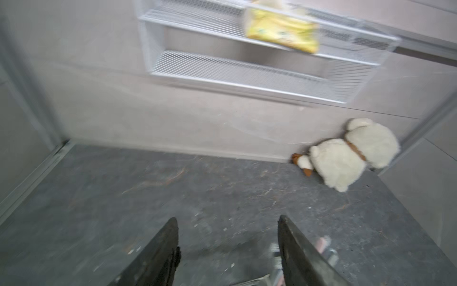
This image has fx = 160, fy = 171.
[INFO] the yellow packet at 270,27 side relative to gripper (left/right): Right
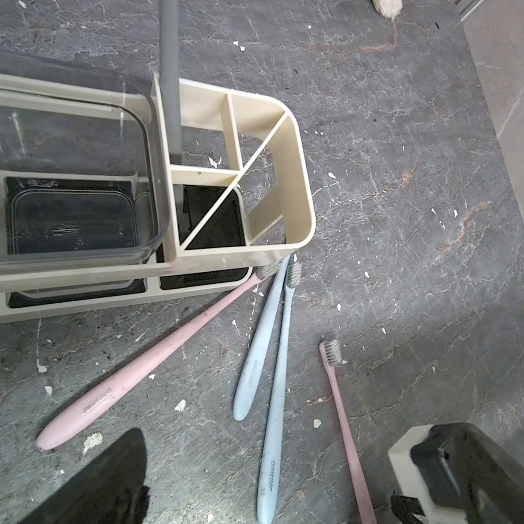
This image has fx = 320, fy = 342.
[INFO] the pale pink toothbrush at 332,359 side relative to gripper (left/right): Right
